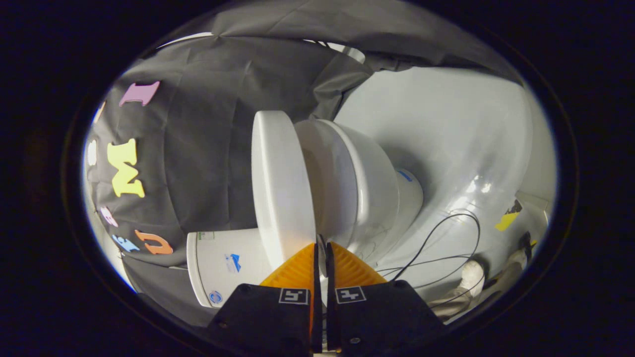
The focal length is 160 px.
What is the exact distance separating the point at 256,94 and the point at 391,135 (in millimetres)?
724

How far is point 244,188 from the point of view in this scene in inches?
38.38

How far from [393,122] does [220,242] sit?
0.864 meters

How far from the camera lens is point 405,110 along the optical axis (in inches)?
20.90

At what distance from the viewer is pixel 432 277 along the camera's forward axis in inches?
13.38

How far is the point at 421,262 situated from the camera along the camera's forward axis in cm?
39.9

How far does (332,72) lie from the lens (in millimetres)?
728

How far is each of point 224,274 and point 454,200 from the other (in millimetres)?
770

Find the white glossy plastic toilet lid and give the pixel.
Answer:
(280, 183)

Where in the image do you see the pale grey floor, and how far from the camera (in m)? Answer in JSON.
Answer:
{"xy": [447, 139], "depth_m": 0.399}

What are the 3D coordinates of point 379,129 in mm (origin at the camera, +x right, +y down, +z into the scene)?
(253, -260, 644)

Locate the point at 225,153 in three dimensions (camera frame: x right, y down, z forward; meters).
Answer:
(-0.559, -0.178, 0.792)

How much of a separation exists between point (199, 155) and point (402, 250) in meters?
1.112

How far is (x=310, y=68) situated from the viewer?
676mm

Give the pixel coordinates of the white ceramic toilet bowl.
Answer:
(369, 188)

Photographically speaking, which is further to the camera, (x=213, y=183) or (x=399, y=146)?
(x=213, y=183)

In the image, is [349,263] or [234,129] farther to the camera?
[234,129]

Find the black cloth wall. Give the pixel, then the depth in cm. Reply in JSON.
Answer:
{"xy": [208, 148], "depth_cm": 70.7}

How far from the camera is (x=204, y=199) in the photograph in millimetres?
806

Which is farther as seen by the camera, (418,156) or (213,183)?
(213,183)

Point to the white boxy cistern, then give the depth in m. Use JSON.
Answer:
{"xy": [223, 265], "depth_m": 0.364}

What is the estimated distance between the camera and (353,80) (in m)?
0.748
